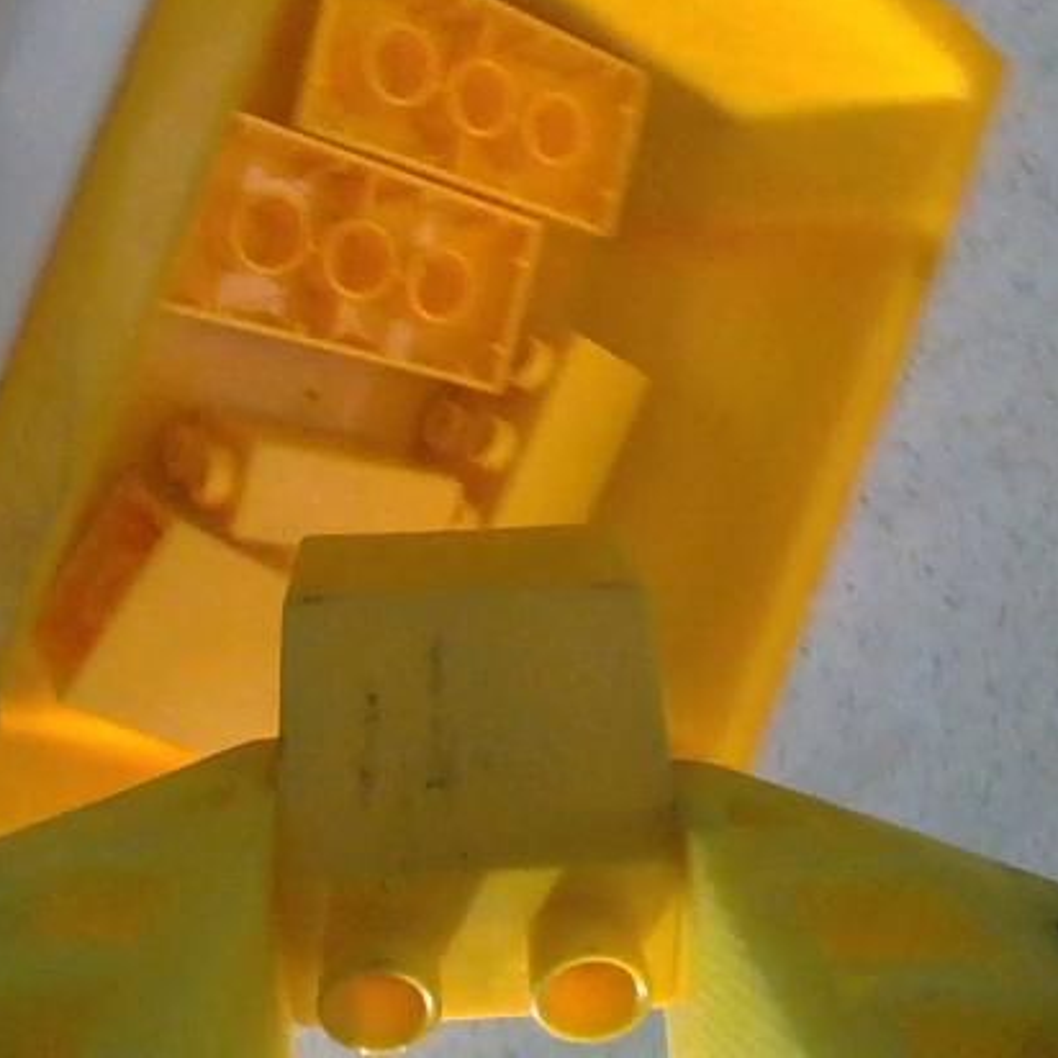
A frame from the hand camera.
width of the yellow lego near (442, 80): 2.9 cm
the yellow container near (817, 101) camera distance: 16.1 cm
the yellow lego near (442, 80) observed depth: 16.5 cm
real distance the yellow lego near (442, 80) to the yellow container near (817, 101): 6.1 cm
